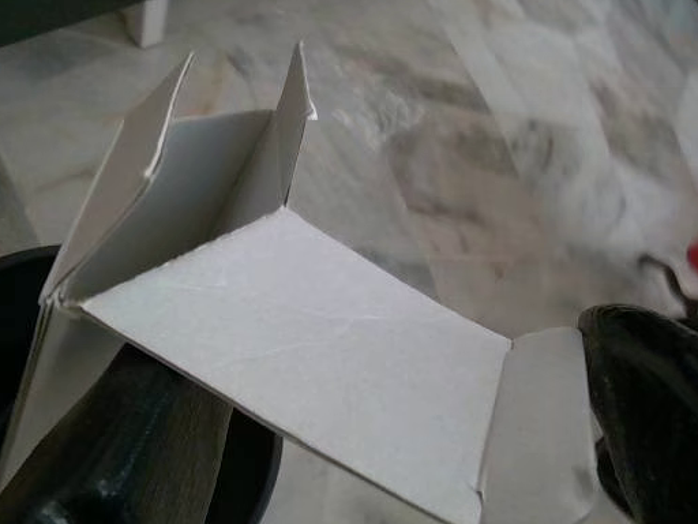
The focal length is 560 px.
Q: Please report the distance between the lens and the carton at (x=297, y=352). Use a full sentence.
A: From where the picture was taken, the carton at (x=297, y=352) is about 0.08 metres away.
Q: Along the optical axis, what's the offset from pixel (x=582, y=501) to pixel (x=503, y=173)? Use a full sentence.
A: Pixel (x=503, y=173) is farther from the camera than pixel (x=582, y=501) by 1.04 metres.
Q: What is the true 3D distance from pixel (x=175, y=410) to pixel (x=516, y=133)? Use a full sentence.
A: The actual distance between pixel (x=175, y=410) and pixel (x=516, y=133) is close to 1.21 metres.
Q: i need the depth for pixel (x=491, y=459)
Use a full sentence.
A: The distance between the lens and pixel (x=491, y=459) is 0.09 metres.
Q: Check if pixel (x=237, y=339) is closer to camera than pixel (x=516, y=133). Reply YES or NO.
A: YES.
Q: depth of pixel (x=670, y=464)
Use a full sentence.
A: Pixel (x=670, y=464) lies at roughly 0.07 metres from the camera.
